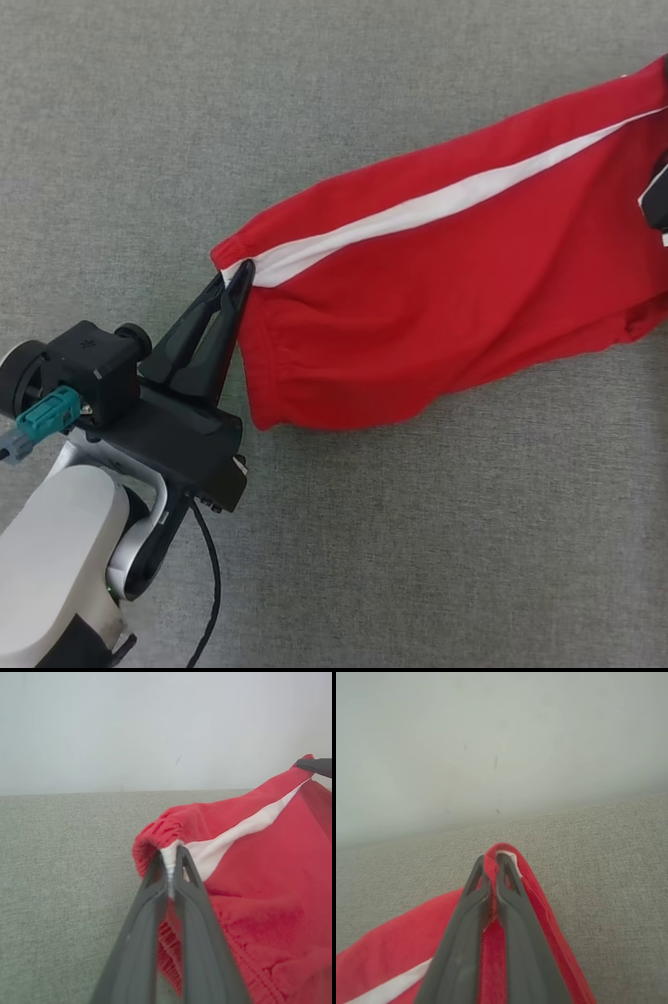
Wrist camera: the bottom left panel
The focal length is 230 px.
Q1. Give an estimate of the distance between pixel <174, 790> and pixel <20, 714>. Report lengths in cm. A rough figure will do.
A1. 33 centimetres.

Q2. Find the real distance, not the image one, between the pale wall near <57, 727> and pixel <126, 851>. Report lengths in cm. A rough figure will do.
A2. 33 centimetres.

Q3. Kindly provide the distance between pixel <2, 890> and pixel <105, 779>. Report lengths in cm. A rough figure will do.
A3. 37 centimetres.

